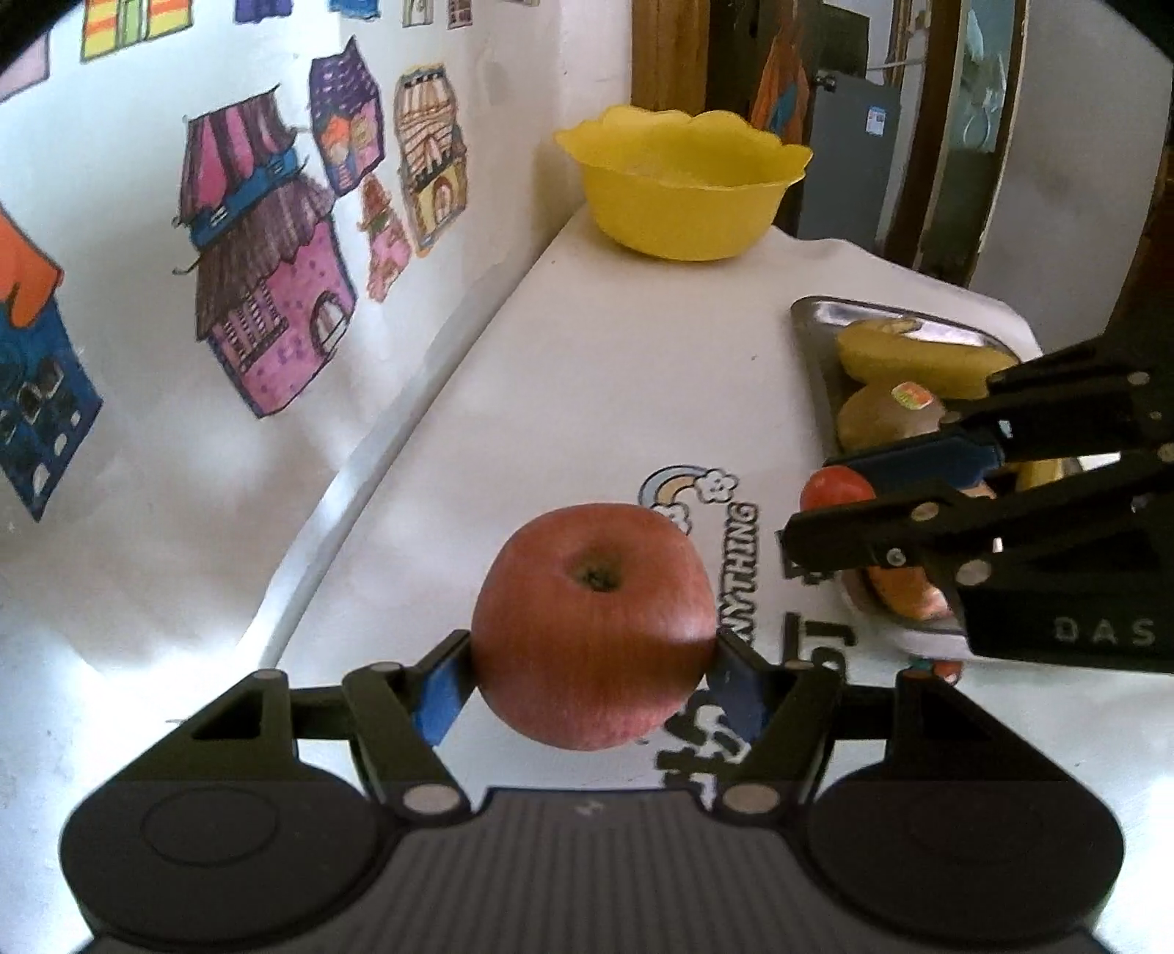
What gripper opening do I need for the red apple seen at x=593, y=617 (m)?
0.062 metres.

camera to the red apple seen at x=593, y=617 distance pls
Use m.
0.122 metres.

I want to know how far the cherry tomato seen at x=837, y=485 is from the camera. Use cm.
14.3 centimetres.

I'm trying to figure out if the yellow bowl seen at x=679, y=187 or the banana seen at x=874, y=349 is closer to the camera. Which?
The banana.

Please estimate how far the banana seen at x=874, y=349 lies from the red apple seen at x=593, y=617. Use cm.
24.3 centimetres.

